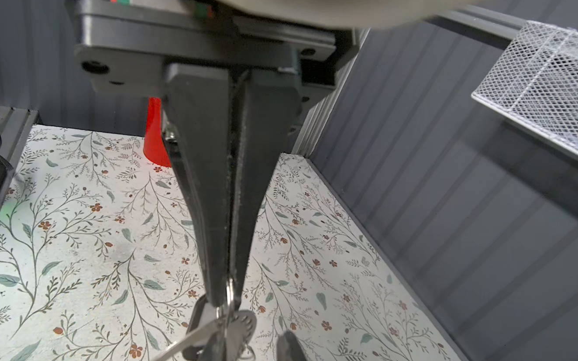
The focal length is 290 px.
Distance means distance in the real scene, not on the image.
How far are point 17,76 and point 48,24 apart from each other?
129 mm

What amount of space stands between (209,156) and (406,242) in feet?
2.247

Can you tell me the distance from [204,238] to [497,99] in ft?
1.649

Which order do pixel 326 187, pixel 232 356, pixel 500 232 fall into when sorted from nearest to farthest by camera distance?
pixel 232 356 → pixel 500 232 → pixel 326 187

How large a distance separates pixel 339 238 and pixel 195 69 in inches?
24.94

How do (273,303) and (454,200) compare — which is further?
(454,200)

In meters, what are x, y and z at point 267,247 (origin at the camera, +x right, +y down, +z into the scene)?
(-0.046, 0.121, 0.565)

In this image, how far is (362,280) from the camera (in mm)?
609

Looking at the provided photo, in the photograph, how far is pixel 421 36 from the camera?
69.6 centimetres

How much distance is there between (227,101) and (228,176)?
0.076ft

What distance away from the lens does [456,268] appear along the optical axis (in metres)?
0.614

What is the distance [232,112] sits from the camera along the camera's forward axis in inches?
4.25

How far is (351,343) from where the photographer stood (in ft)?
1.571

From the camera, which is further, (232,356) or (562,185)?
(562,185)

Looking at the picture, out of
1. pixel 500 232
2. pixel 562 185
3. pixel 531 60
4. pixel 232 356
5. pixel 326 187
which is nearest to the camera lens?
pixel 232 356

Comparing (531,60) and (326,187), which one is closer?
(531,60)

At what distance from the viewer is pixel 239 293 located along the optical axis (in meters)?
0.109

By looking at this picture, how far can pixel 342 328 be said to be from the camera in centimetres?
49.3

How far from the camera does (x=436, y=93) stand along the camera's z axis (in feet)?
2.173

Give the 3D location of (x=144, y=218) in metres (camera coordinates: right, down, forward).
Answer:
(-0.258, 0.064, 0.493)

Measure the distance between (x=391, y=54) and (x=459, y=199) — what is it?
363 mm

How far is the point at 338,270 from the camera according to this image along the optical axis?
600 millimetres

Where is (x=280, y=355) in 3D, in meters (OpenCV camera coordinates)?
(-0.003, 0.047, 0.084)
